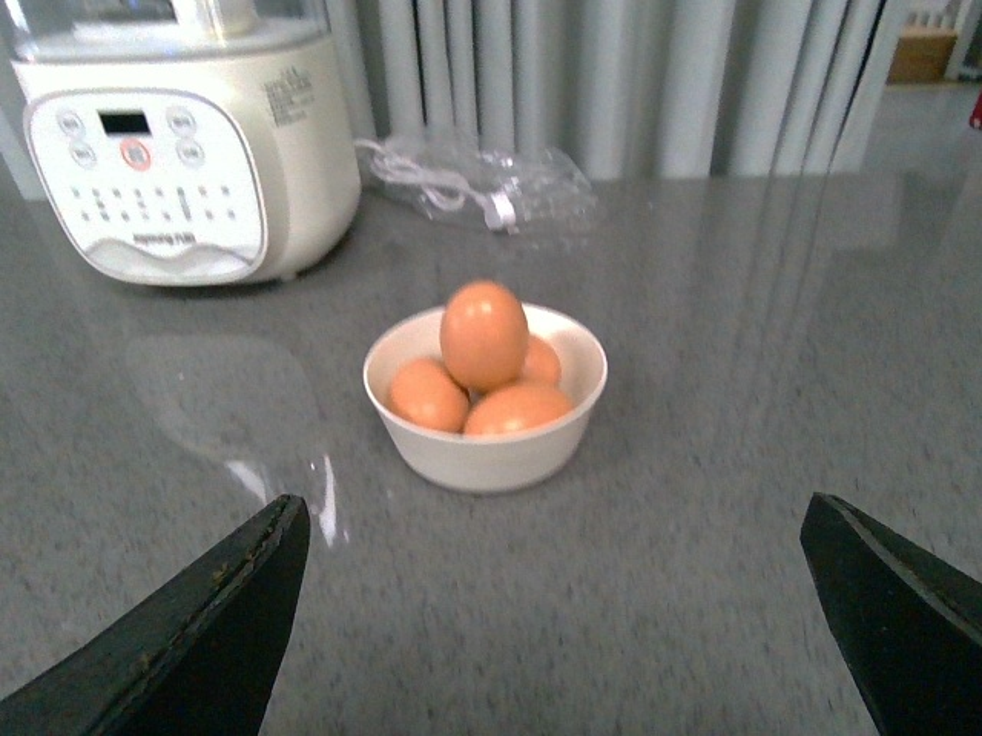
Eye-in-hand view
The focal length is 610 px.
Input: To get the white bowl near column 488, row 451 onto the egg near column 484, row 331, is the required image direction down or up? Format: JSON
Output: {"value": "up"}
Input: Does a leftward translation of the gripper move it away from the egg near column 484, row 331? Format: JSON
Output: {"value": false}
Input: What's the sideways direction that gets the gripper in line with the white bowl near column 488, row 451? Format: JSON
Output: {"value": "left"}
